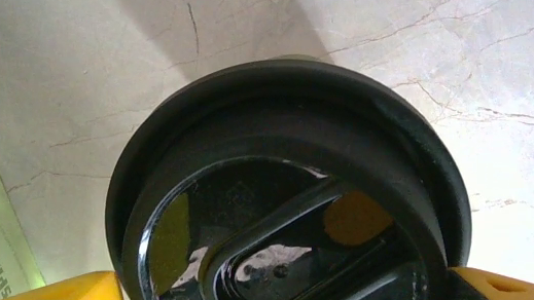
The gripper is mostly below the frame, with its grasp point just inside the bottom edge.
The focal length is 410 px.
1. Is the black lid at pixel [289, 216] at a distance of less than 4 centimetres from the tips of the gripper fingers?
Yes.
